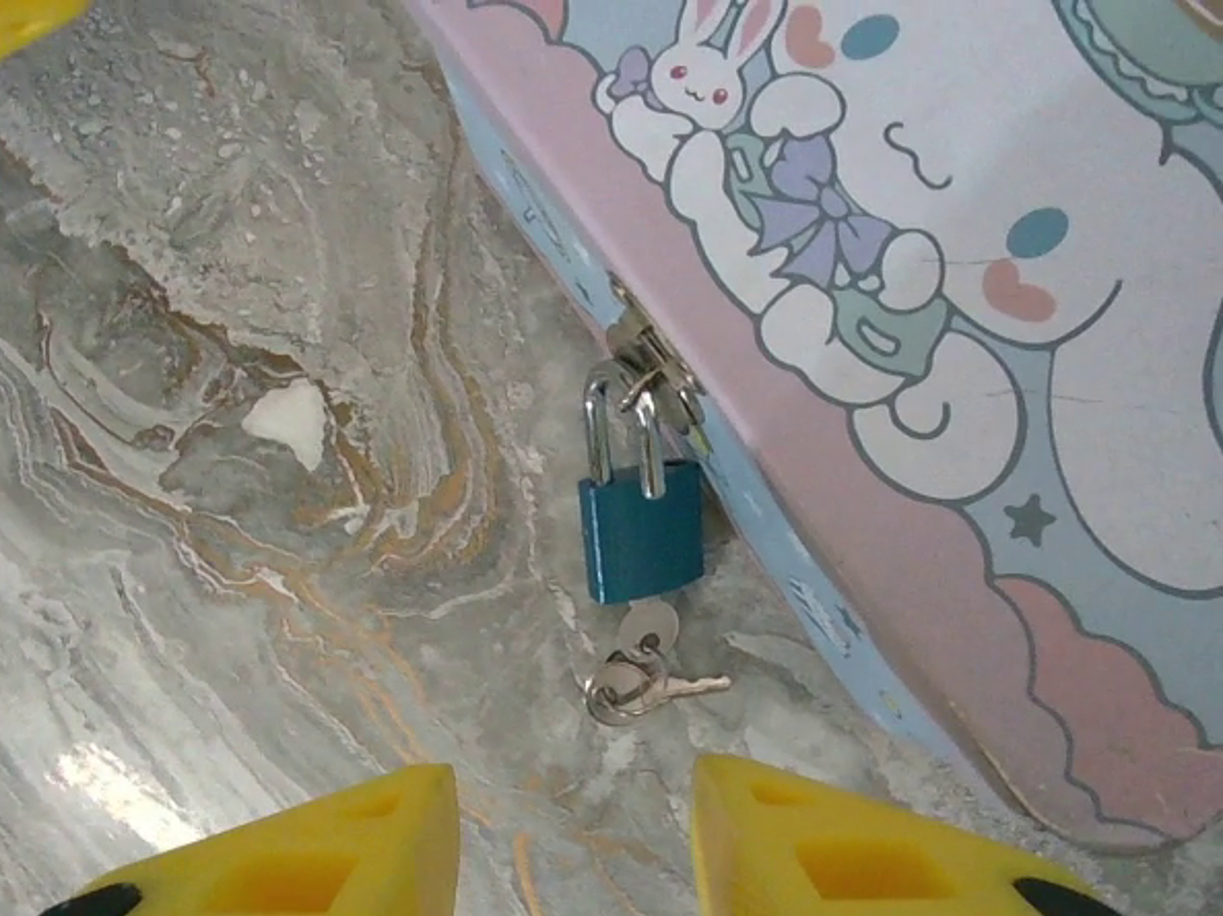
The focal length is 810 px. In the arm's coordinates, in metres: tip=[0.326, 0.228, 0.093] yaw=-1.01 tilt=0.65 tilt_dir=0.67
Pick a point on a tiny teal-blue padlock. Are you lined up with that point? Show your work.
Tiny teal-blue padlock: pixel (642, 529)
Going straight down, the gripper lands at: (606, 731)
Error right in the picture ≈ 0.009 m
Error up in the picture ≈ 0.040 m
Picture right, in the arm's axes = (cos(yaw), sin(yaw)) = (cos(-1.01), sin(-1.01)) = (0.532, -0.847)
Picture up, in the arm's axes = (-sin(yaw), cos(yaw)) = (0.847, 0.532)
Move = error right · picture right + error up · picture up = 0.009 · (0.532, -0.847) + 0.040 · (0.847, 0.532) = (0.039, 0.014) m
Goal = tip + move = (0.326, 0.228) + (0.039, 0.014) = (0.365, 0.242) m
Distance to move = √(0.039² + 0.014²) = 0.041 m
Lined up (within 0.02 m)? 0.041 ≥ 0.02, so no
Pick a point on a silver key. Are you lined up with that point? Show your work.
Silver key: pixel (640, 632)
Going straight down, the gripper lands at: (606, 731)
Error right in the picture ≈ 0.007 m
Error up in the picture ≈ 0.021 m
Picture right, in the arm's axes = (cos(yaw), sin(yaw)) = (cos(-1.01), sin(-1.01)) = (0.532, -0.847)
Picture up, in the arm's axes = (-sin(yaw), cos(yaw)) = (0.847, 0.532)
Move = error right · picture right + error up · picture up = 0.007 · (0.532, -0.847) + 0.021 · (0.847, 0.532) = (0.022, 0.005) m
Goal = tip + move = (0.326, 0.228) + (0.022, 0.005) = (0.348, 0.233) m
Distance to move = √(0.022² + 0.005²) = 0.023 m
Lined up (within 0.02 m)? 0.023 ≥ 0.02, so no
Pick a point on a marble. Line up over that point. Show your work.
Marble: pixel (285, 419)
Going straight down, the gripper lands at: (606, 731)
Error right in the picture ≈ -0.073 m
Error up in the picture ≈ 0.070 m
Picture right, in the arm's axes = (cos(yaw), sin(yaw)) = (cos(-1.01), sin(-1.01)) = (0.532, -0.847)
Picture up, in the arm's axes = (-sin(yaw), cos(yaw)) = (0.847, 0.532)
Move = error right · picture right + error up · picture up = -0.073 · (0.532, -0.847) + 0.070 · (0.847, 0.532) = (0.020, 0.099) m
Goal = tip + move = (0.326, 0.228) + (0.020, 0.099) = (0.346, 0.327) m
Distance to move = √(0.020² + 0.099²) = 0.101 m
Already lined up (within 0.02 m)? 0.101 ≥ 0.02, so no
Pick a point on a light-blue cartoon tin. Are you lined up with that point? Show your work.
Light-blue cartoon tin: pixel (935, 269)
Going straight down, the gripper lands at: (606, 731)
Error right in the picture ≈ 0.046 m
Error up in the picture ≈ 0.063 m
Picture right, in the arm's axes = (cos(yaw), sin(yaw)) = (cos(-1.01), sin(-1.01)) = (0.532, -0.847)
Picture up, in the arm's axes = (-sin(yaw), cos(yaw)) = (0.847, 0.532)
Move = error right · picture right + error up · picture up = 0.046 · (0.532, -0.847) + 0.063 · (0.847, 0.532) = (0.078, -0.005) m
Goal = tip + move = (0.326, 0.228) + (0.078, -0.005) = (0.404, 0.223) m
Distance to move = √(0.078² + (-0.005)²) = 0.078 m
Lined up (within 0.02 m)? 0.078 ≥ 0.02, so no
